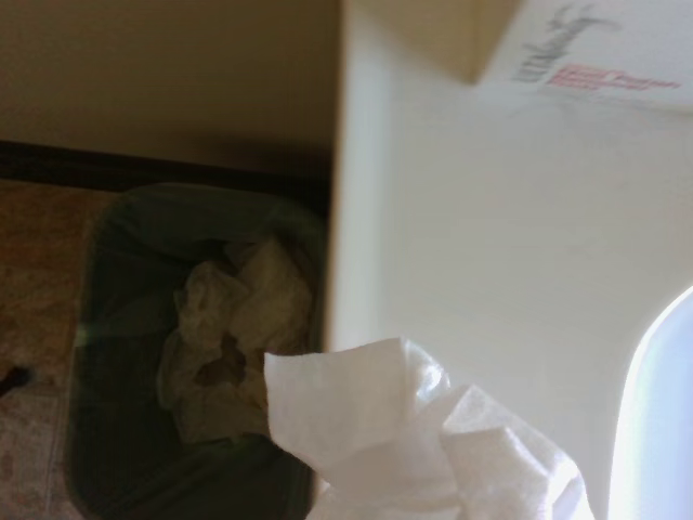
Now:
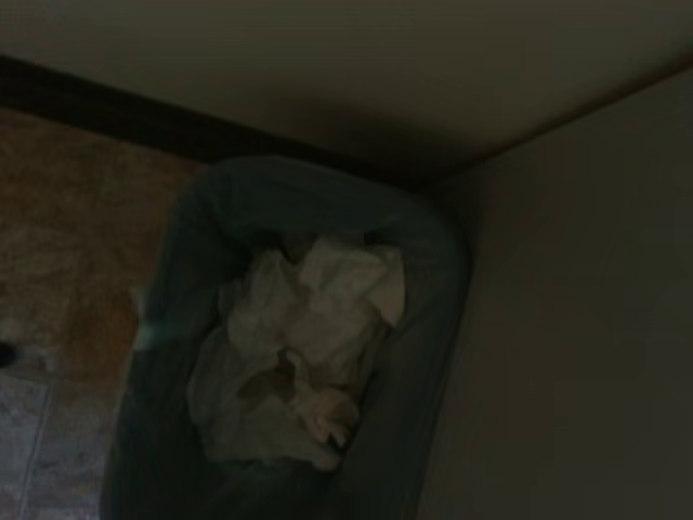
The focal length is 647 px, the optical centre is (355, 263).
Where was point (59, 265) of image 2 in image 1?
[56, 299]
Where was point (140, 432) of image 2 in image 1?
[94, 415]
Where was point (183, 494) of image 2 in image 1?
[147, 467]
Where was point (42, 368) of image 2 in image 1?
[53, 387]
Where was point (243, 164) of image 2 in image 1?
[140, 190]
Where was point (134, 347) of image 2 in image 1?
[76, 347]
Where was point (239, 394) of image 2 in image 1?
[196, 384]
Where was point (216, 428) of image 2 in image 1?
[183, 415]
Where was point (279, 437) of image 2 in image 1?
[236, 416]
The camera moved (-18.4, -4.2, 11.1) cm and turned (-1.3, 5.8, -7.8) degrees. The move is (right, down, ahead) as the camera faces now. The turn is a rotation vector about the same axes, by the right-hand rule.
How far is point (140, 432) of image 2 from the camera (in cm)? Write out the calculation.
Same point in image 1: (94, 415)
Lens distortion: small
Corrected for the turn = (94, 415) rotated by (1.3, -5.8, 7.8) degrees = (-3, 364)
Parallax in x = -3 - 140 = -143 px
Pixels from centre = -3 - 355 = -358 px
Depth = (focal length * move right - pixels from centre * move ahead) / parallax = (647 * (-18.4) - (-358) * 11.1) / (-143) = (-11904.8 - (-3973.8)) / (-143) = -7931 / (-143) = 55.5 cm
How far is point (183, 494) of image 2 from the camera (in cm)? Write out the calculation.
Same point in image 1: (147, 467)
Lens distortion: small
Corrected for the turn = (147, 467) rotated by (1.3, -5.8, 7.8) degrees = (48, 423)
Parallax in x = 48 - 183 = -135 px
Pixels from centre = 48 - 355 = -307 px
Depth = (focal length * move right - pixels from centre * move ahead) / parallax = (647 * (-18.4) - (-307) * 11.1) / (-135) = (-11904.8 - (-3407.7)) / (-135) = -8497.1 / (-135) = 62.9 cm
